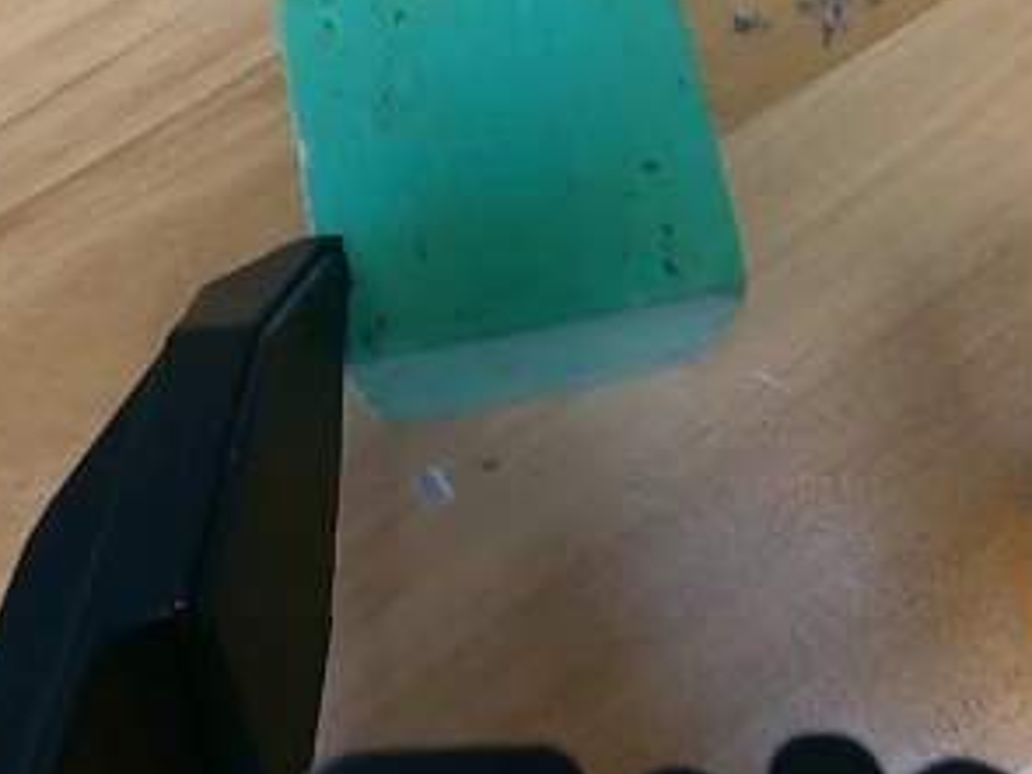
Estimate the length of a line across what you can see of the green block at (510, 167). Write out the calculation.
Actual span ≈ 4.0 cm
Edges: (305, 209), (713, 127)
Span in pixels = √((713 - 305)² + (209 - 127)²) = 416 px
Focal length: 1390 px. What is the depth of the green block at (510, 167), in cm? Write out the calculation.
Distance from the camera = focal length × actual span / span in pixels = 1390 × 4.0 / 416 = 13.4 cm
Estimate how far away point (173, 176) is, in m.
0.171
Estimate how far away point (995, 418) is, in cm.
16.5
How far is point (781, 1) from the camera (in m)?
0.181
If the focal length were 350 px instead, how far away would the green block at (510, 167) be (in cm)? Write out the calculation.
Distance from the camera = focal length × actual span / span in pixels = 350 × 4.0 / 416 = 3.4 cm
